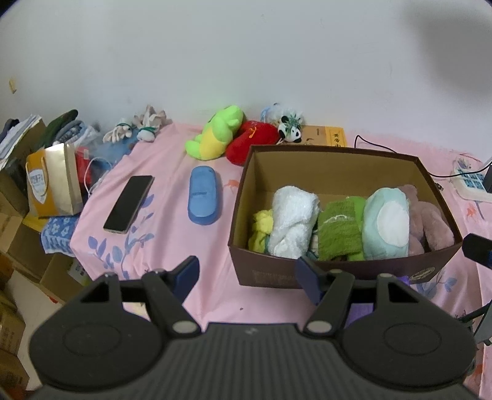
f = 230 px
Query: Is the blue soft case at (203, 200) more than 10 cm wide? Reply YES or NO.
Result: NO.
Query: If you start at the pink plush at (430, 225) and move toward the small panda in the picture, do you go down or up?
Result: Up.
Query: left or right: which way should the brown cardboard box at (332, 154) move to be centred horizontally in the shot?
Result: Left.
Query: Across the image, toward the brown cardboard box at (332, 154), which way does the pink plush at (430, 225) need to go? Left or right?
Result: Left.
Query: Which way along the image's horizontal axis does the blue soft case at (203, 200) need to go to meet the phone? Reply with left or right.
Result: Left.
Query: camera-relative depth of the pink plush at (430, 225) versus the blue soft case at (203, 200): farther or closer?
Result: Closer.
Query: Relative to the mint plush at (387, 228), how far left/right, up/down and forward/back is the brown cardboard box at (332, 154), using the camera's directions? Report lengths in cm.
Result: Left: 2.7 cm / up: 11.8 cm / forward: 13.4 cm.
